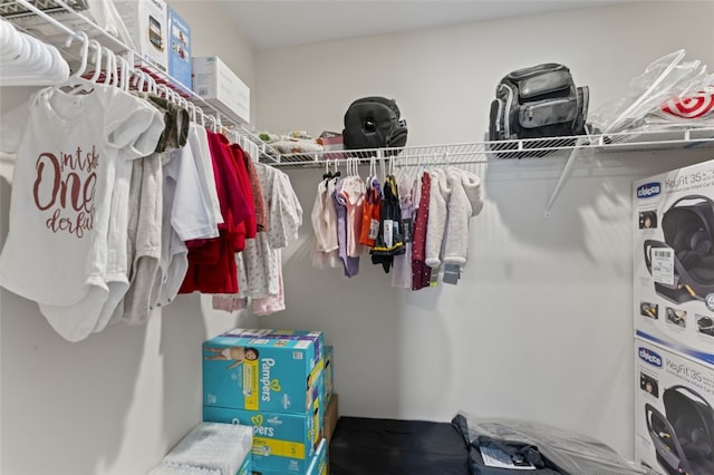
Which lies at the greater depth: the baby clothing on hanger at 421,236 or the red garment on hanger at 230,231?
baby clothing on hanger
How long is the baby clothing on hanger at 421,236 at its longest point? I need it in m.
0.46
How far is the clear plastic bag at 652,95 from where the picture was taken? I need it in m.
1.32
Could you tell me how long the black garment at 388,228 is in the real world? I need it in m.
0.38
